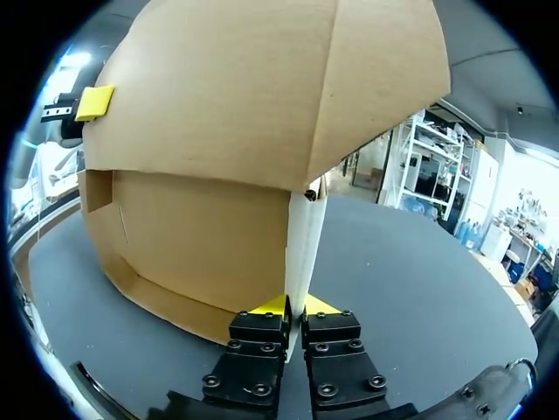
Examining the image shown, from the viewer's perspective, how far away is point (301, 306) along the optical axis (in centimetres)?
9.3

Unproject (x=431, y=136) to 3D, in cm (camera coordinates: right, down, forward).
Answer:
(236.3, -150.1, 221.2)

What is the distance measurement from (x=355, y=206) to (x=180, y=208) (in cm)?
52.4

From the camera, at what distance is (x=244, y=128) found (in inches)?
2.33

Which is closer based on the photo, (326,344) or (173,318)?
(326,344)

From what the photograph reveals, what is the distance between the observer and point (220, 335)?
12.5 cm

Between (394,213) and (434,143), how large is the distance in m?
2.94

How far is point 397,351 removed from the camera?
0.419ft

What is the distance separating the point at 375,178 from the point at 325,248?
373.7 centimetres

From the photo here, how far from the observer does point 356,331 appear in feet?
0.23

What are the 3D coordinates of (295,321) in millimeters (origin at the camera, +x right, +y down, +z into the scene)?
(2, 57, 98)

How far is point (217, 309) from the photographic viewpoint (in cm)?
14.4

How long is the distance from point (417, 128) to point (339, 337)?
10.685 feet

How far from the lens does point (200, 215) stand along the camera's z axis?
0.343ft

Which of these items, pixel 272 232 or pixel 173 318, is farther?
pixel 173 318

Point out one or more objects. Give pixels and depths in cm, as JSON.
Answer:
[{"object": "cardboard box", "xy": [236, 123], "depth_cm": 5.9}, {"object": "desk", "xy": [419, 289], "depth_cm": 21.6}]

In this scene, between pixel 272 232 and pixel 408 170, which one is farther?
pixel 408 170

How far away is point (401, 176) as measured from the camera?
9.014 feet
